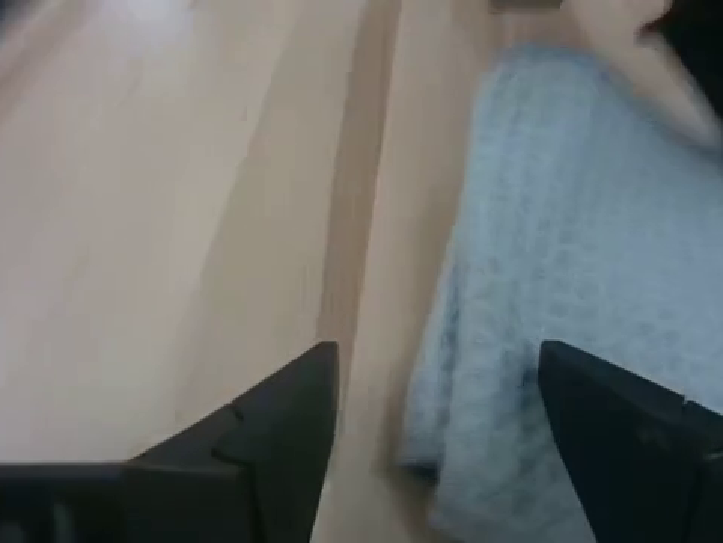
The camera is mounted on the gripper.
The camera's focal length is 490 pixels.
Tell me if point (x=407, y=24) is farther away than point (x=42, y=281). Yes or no? -> yes
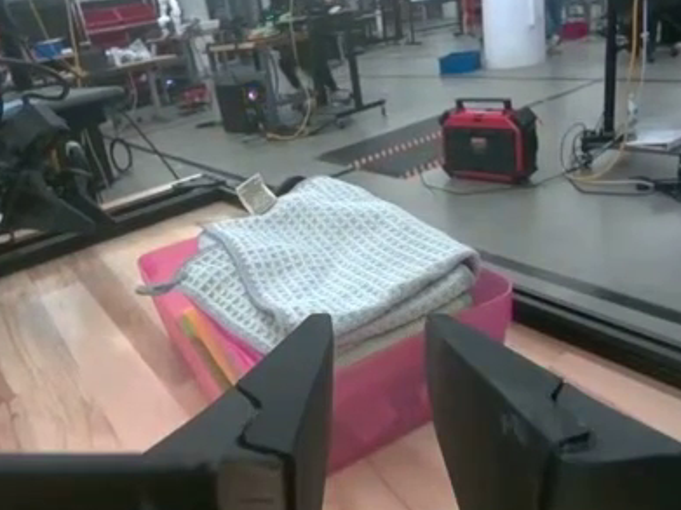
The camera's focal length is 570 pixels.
Tell me if point (x=492, y=101) is farther away than point (x=169, y=39). Yes or no? -> no
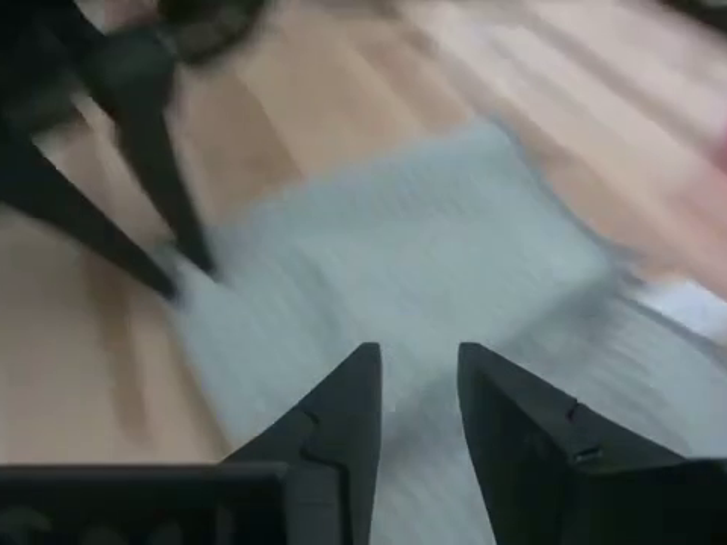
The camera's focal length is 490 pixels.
Tell me if point (x=56, y=38) is farther away than point (x=691, y=118). Yes or no? -> no
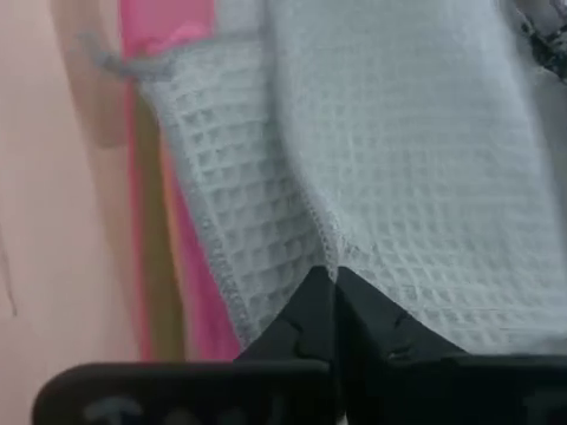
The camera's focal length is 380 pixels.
Tell me if point (x=535, y=273) is farther away than point (x=161, y=229). Yes or no? -> no
